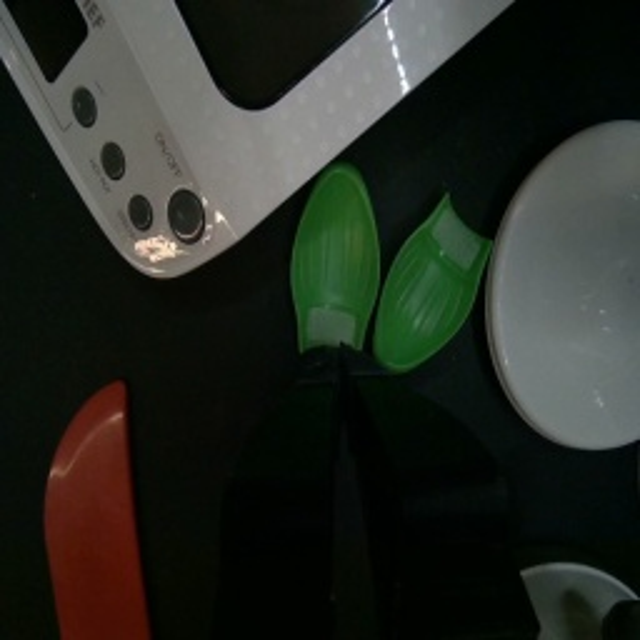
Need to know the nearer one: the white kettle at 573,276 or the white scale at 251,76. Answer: the white scale
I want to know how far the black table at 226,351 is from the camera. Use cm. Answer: about 16 cm
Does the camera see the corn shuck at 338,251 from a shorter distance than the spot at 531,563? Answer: yes
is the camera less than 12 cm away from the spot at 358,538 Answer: no
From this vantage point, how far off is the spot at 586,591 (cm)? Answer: about 17 cm
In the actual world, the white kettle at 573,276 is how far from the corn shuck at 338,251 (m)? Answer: about 0.10 m
